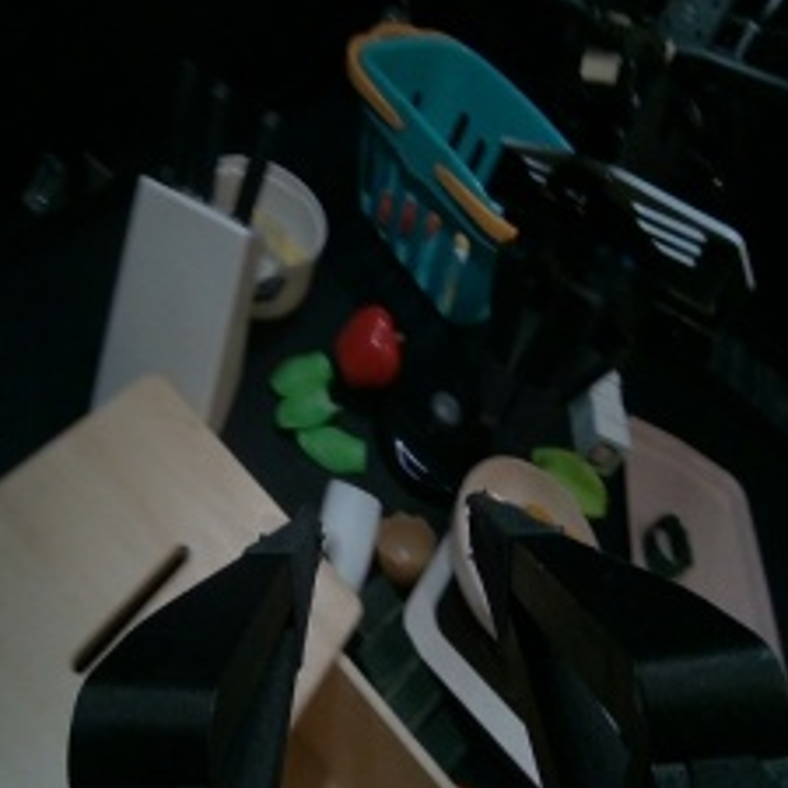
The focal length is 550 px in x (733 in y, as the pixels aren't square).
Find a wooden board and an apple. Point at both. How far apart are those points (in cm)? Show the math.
Wooden board: at (71, 635), depth ≈ 21.2 cm
Apple: at (369, 344), depth ≈ 44.7 cm
Gap across the image ≈ 16.4 cm
Depth gap = 44.7 − 21.2 = 23.5 cm
Distance = √(gap across the image² + depth gap²) = √(16.4² + 23.5²) = 28.7 cm
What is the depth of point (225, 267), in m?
0.33
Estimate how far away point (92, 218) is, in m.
0.49
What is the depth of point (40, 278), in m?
0.44
